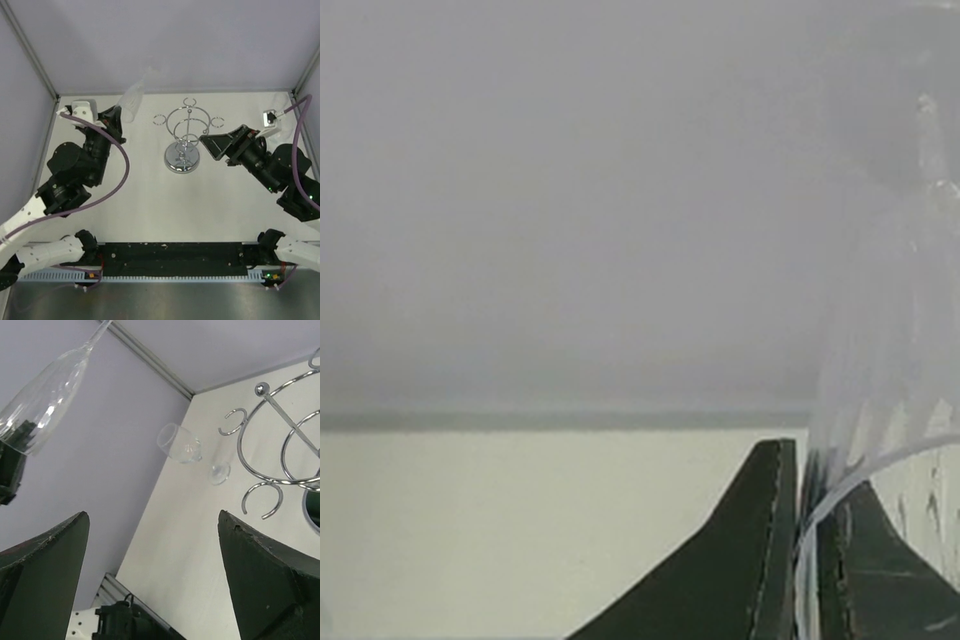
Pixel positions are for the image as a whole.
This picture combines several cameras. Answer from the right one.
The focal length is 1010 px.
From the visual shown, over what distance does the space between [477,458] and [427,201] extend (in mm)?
192

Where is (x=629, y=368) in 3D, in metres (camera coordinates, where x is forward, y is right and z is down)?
(0.797, -0.006, 0.039)

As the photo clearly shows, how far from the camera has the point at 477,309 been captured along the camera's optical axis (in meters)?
0.751

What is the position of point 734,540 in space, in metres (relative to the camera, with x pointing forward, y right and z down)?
(0.104, 0.010, 0.023)

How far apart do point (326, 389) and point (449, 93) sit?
0.854ft

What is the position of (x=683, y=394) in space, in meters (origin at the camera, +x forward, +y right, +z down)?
(0.819, 0.037, 0.061)

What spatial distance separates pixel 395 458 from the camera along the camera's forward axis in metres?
0.754

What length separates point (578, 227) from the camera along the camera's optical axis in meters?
0.716

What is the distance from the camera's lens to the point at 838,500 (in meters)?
0.116

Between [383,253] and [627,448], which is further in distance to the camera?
[627,448]

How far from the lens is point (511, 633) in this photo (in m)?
0.643

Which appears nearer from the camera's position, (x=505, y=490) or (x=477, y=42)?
(x=477, y=42)

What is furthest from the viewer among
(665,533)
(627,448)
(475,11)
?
(627,448)

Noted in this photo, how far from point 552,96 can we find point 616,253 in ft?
0.414

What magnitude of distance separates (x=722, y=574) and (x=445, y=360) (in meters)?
0.701

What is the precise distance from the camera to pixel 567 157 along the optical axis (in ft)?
2.240

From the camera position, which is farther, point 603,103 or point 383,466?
point 383,466

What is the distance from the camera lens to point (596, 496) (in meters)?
0.737

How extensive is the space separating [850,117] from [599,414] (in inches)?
12.06

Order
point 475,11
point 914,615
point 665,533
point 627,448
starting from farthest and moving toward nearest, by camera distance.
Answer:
point 627,448, point 665,533, point 475,11, point 914,615

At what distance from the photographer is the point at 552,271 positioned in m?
0.737

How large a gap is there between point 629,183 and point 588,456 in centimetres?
21.1

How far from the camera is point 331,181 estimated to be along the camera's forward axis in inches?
26.91
